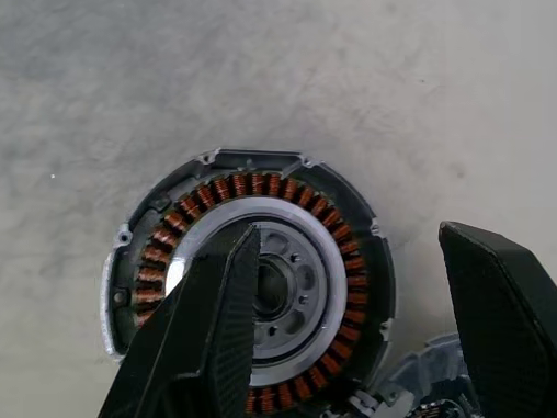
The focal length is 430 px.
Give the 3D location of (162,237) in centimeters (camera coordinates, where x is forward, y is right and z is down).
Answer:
(12.4, -3.3, 0.8)

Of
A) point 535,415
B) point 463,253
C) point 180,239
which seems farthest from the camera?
point 180,239

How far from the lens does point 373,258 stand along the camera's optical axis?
14.5cm

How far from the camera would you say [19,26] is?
0.141m

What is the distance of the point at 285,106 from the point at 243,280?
10.4 cm

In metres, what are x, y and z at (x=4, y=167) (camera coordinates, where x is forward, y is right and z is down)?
(0.134, -0.083, -0.013)

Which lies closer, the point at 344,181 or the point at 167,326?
the point at 167,326

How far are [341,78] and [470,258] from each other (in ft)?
0.397

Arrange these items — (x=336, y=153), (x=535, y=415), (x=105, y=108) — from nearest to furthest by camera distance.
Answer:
(x=535, y=415), (x=105, y=108), (x=336, y=153)

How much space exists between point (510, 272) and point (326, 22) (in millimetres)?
150

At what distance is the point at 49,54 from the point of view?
5.63 inches

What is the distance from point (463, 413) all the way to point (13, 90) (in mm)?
182

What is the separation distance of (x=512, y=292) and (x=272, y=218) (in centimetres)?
7.9

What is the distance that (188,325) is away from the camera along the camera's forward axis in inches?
2.65

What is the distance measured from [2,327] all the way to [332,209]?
0.341 feet

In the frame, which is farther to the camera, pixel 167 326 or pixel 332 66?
pixel 332 66

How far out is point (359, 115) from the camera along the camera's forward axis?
7.27 inches

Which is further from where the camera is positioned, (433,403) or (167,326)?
(433,403)

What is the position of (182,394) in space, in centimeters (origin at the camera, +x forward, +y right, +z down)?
(6.2, -1.3, 2.6)

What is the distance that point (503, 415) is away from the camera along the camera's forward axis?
7.3cm

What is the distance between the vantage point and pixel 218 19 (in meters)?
0.168

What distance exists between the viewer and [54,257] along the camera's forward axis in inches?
5.29

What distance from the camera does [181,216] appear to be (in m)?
0.127
